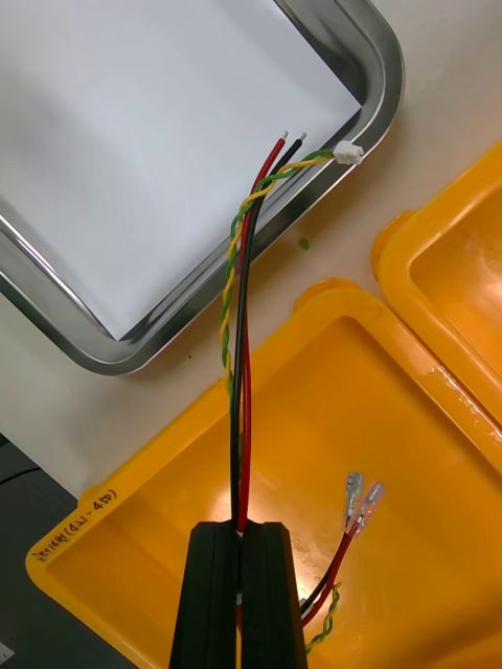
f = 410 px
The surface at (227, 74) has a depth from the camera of 234 millimetres.
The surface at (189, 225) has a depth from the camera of 263 millimetres.
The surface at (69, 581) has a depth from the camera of 296 millimetres.
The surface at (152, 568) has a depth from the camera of 352 millimetres.
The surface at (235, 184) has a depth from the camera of 252 millimetres.
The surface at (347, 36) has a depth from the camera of 207 millimetres.
